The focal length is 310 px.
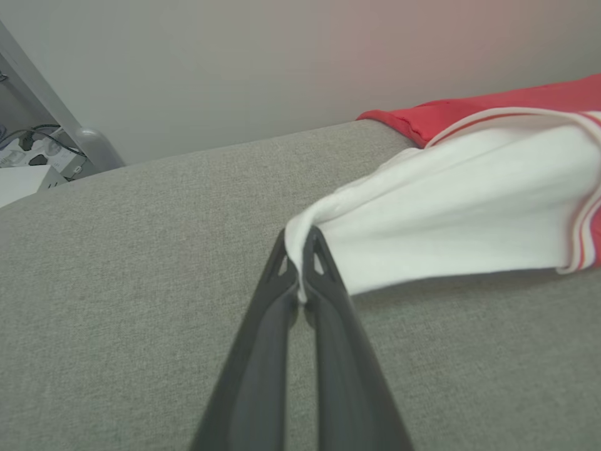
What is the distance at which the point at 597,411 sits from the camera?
0.14 m

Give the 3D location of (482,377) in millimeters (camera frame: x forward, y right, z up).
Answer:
(147, 86, -72)

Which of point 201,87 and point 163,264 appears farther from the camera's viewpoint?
point 201,87

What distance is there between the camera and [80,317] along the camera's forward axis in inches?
6.78

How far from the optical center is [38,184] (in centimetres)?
50.9

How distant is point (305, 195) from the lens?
21.5cm

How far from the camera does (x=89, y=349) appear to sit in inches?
6.37

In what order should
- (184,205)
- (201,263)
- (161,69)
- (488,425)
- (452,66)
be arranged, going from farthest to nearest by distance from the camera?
(452,66)
(161,69)
(184,205)
(201,263)
(488,425)

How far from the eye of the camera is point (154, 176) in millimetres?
242

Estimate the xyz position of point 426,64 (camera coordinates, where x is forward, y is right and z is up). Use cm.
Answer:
(43.0, 17.9, 23.0)

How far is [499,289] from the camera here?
0.560 ft

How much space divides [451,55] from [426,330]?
42.2 cm

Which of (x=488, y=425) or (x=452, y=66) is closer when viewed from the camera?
(x=488, y=425)

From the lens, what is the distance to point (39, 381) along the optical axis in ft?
0.51

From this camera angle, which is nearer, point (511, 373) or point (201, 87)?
point (511, 373)

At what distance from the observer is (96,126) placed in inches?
17.30

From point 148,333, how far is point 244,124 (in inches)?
14.77

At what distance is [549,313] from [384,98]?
1.273ft

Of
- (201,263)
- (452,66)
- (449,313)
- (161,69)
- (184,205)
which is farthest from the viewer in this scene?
(452,66)

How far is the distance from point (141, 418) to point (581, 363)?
0.700ft

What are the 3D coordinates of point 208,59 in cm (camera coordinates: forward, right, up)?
(37.9, -11.8, 21.4)

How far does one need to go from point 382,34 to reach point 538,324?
1.229 feet

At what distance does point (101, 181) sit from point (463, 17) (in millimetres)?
462
